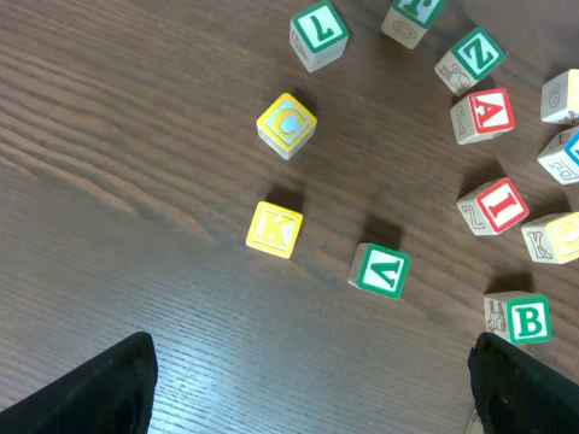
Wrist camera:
will need to grip the yellow-faced cube at pixel column 287, row 122, how wide is it
I need it in metres. Reply in plain English.

About 0.033 m, judging by the image.

Guess how far the yellow-faced cube at pixel column 287, row 122 is from the lens. I need it in metres. Reply in plain English.

It's roughly 0.257 m from the lens.

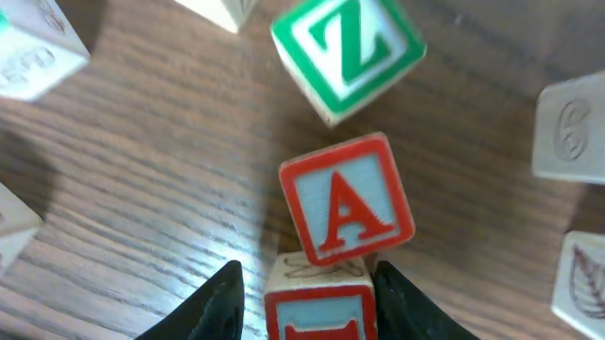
will need to grip the red-framed cube at pixel column 341, row 182, how wide is it
I need it in metres. Reply in plain English.

About 0.029 m, judging by the image.

Guess how far the red-framed cube at pixel column 341, row 182 is from the lens. I need it in metres. Reply in plain English.

It's roughly 0.079 m from the lens.

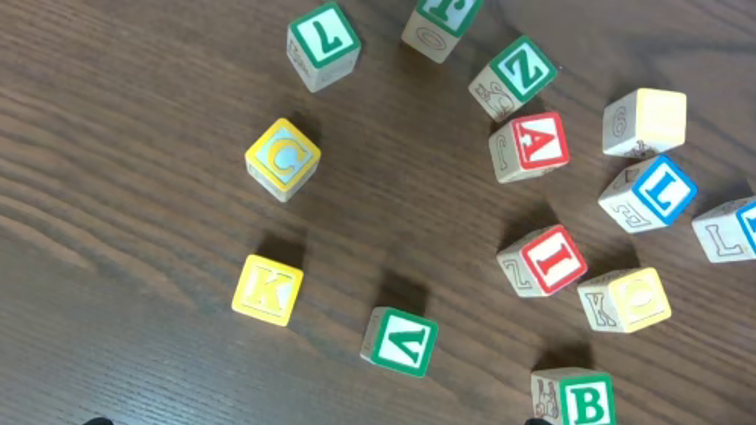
Guess how far the yellow-faced cube at pixel column 270, row 281 is from the lens. I need it in metres. Reply in plain English.

It's roughly 0.252 m from the lens.

